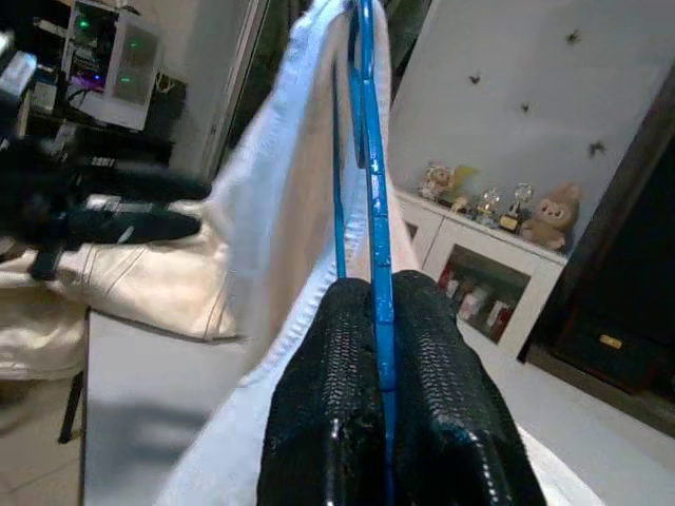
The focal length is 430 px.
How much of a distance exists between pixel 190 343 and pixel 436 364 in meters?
0.427

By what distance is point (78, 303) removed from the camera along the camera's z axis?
17.65 inches

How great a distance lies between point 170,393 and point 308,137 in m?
0.292

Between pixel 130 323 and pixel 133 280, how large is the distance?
45 mm

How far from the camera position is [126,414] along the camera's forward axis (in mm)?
329

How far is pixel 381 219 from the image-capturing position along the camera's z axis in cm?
9.6

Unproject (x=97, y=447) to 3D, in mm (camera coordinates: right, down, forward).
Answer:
(-171, 138, 294)

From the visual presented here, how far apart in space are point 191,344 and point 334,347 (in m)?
0.416

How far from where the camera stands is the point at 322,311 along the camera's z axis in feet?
0.258

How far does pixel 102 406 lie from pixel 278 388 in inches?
13.16

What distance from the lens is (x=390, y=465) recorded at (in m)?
0.060

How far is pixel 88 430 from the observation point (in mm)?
304

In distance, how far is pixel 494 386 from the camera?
0.063 metres

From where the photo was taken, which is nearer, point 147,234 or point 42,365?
point 147,234

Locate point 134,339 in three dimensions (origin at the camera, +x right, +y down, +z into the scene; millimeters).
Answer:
(-208, 91, 422)

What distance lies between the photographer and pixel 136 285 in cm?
45.7

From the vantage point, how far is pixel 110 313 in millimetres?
441

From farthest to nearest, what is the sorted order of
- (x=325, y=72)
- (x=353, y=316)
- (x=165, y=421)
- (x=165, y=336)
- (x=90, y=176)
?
(x=165, y=336), (x=165, y=421), (x=90, y=176), (x=325, y=72), (x=353, y=316)

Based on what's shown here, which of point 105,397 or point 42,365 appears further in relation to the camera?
point 42,365

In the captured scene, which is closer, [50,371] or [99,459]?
[99,459]

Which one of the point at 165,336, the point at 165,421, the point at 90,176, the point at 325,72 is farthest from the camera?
the point at 165,336

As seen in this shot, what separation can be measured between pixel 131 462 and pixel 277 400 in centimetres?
29.3

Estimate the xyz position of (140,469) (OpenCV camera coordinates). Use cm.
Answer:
(-13.8, 15.1, 28.8)
